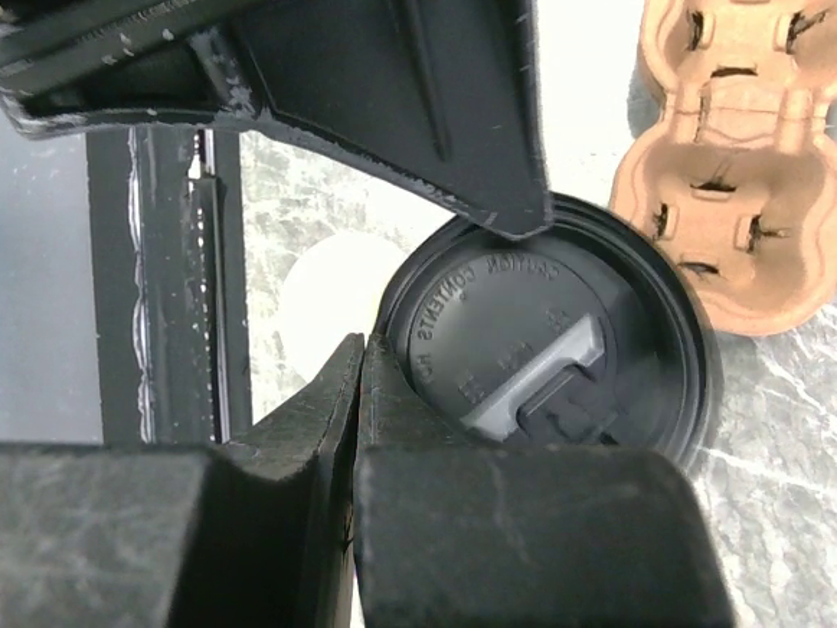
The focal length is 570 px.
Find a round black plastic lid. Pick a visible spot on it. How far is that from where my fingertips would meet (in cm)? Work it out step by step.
Where the fingertips would meet: at (366, 349), depth ≈ 14.9 cm
Round black plastic lid: at (564, 336), depth ≈ 15.1 cm
Ahead = object depth - fingertip depth = 15.1 - 14.9 = 0.2 cm
Right of the fingertips ≈ 5.3 cm
Down from the fingertips ≈ -0.3 cm
Total distance = sqrt(ahead^2 + right^2 + down^2) = sqrt(0.2^2 + 5.3^2 + (-0.3)^2) = 5.3 cm
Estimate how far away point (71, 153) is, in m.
0.511
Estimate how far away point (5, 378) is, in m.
0.535
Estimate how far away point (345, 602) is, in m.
0.082
